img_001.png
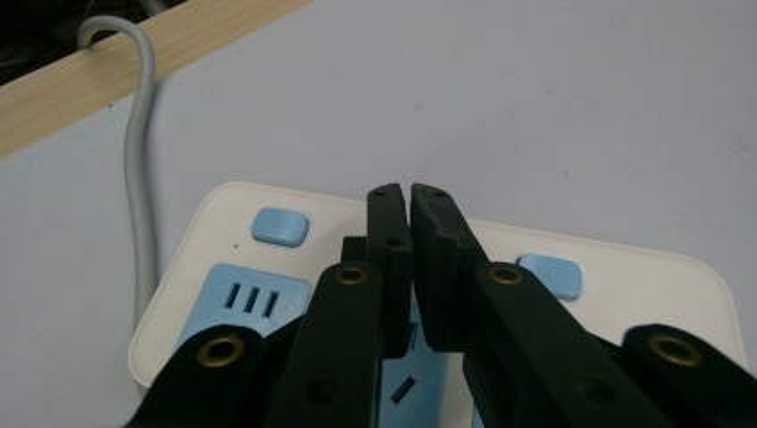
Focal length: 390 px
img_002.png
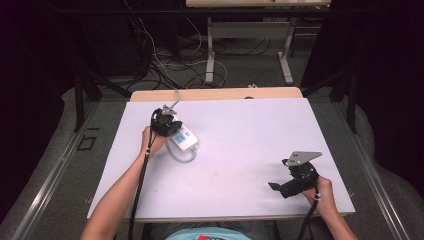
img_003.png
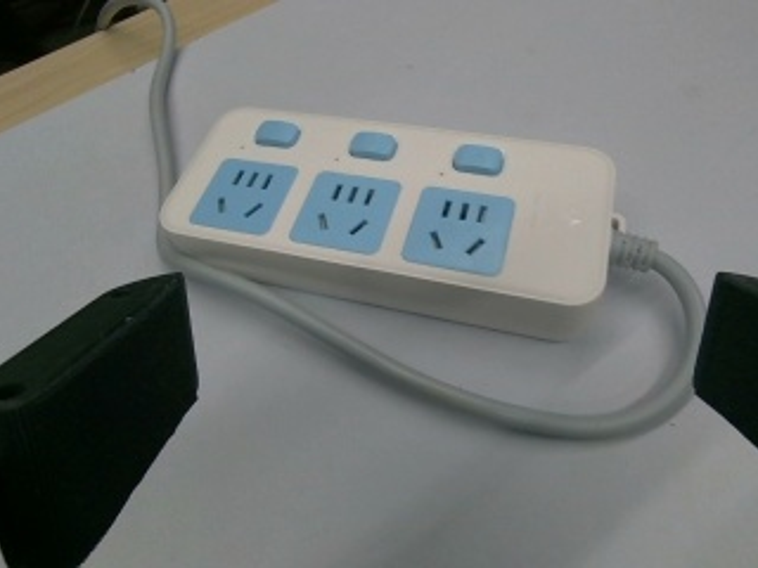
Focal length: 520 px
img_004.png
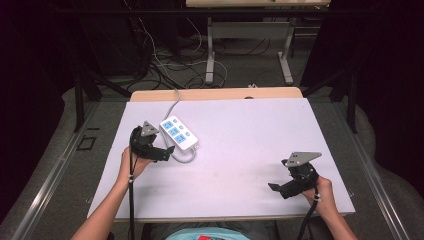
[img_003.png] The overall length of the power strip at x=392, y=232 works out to 16.5 cm.
